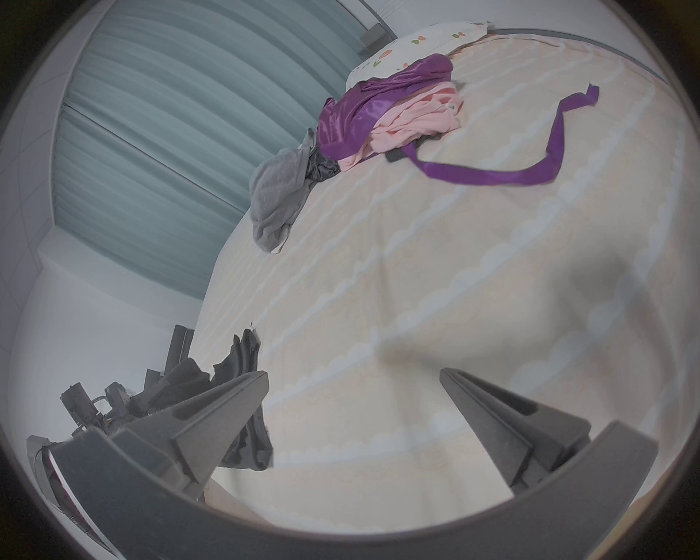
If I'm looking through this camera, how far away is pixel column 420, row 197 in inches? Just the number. 7.1
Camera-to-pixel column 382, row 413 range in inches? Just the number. 4.8
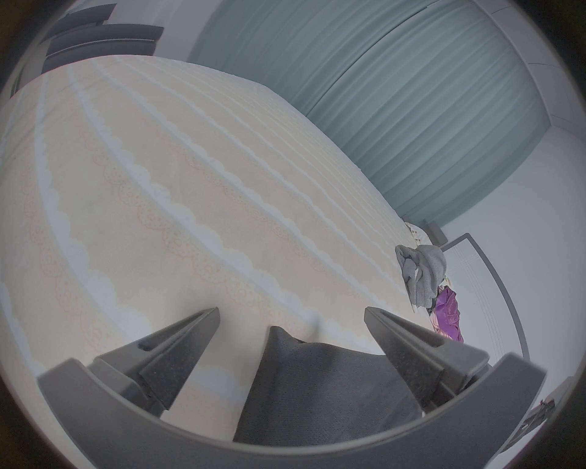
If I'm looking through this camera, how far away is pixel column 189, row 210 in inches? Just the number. 4.5
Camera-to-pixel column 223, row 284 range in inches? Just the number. 4.0
